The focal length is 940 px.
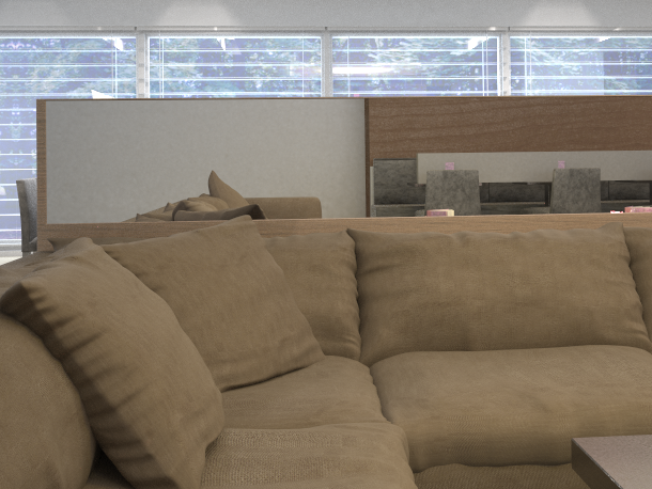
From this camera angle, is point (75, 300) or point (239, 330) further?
point (239, 330)

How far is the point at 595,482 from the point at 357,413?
20.1 inches

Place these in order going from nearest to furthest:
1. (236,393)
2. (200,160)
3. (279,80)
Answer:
(236,393)
(200,160)
(279,80)

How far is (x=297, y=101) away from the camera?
2.48 m

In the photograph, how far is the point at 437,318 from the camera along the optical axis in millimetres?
2170

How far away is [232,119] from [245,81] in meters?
6.66

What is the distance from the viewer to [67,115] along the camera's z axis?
96.9 inches

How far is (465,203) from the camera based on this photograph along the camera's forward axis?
2.52m

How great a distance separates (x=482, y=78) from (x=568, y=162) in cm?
678

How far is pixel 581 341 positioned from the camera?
220 centimetres

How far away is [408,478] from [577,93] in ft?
27.1

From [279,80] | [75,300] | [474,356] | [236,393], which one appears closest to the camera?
[75,300]

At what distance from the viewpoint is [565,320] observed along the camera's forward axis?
218 cm

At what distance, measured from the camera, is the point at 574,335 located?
86.1 inches

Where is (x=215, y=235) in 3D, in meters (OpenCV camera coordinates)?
(-0.24, -0.02, 2.06)

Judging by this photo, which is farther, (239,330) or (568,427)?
(239,330)

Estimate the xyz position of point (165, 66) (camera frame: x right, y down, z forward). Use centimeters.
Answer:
(-153, -169, 896)

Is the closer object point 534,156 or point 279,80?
point 534,156

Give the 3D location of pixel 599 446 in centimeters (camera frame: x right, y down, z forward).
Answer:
(40, 30, 141)

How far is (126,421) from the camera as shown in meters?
1.33

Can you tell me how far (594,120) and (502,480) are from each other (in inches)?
46.4

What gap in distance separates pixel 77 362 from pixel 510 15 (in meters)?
8.19

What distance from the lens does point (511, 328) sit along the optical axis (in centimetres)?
218
